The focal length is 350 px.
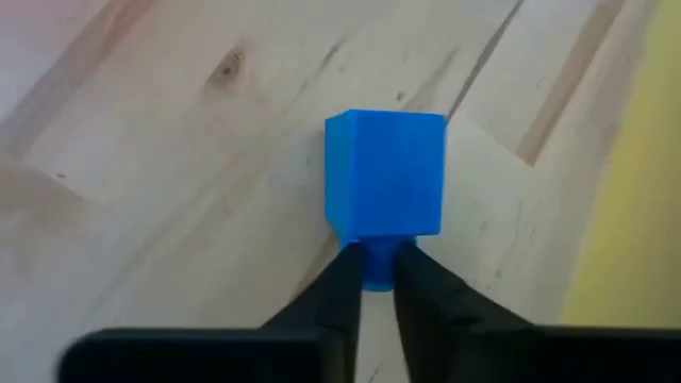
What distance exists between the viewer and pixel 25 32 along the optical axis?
0.119 meters

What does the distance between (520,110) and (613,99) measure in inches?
2.00

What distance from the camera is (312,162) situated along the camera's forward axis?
0.135 m

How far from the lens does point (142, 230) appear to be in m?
0.122

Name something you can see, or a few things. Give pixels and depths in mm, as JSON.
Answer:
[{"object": "small blue brick", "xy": [384, 175], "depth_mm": 100}, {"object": "small round peg", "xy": [379, 264], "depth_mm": 103}]

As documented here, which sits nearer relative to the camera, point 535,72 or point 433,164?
point 433,164

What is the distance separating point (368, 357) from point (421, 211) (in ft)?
0.222

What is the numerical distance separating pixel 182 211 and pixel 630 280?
196mm

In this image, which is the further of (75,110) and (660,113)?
(660,113)

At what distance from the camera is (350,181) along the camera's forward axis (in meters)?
0.099

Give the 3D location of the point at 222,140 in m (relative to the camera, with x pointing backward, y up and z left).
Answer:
(-0.129, 0.020, 0.045)

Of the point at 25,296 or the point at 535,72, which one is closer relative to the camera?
the point at 25,296

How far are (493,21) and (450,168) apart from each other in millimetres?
71

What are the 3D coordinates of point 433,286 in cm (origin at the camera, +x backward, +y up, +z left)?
(-7.3, -1.9, -1.9)

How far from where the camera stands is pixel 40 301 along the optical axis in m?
0.115

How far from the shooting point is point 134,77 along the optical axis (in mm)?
125

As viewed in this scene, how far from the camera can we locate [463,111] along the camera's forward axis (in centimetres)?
14.8

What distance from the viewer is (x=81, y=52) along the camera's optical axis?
0.401 feet
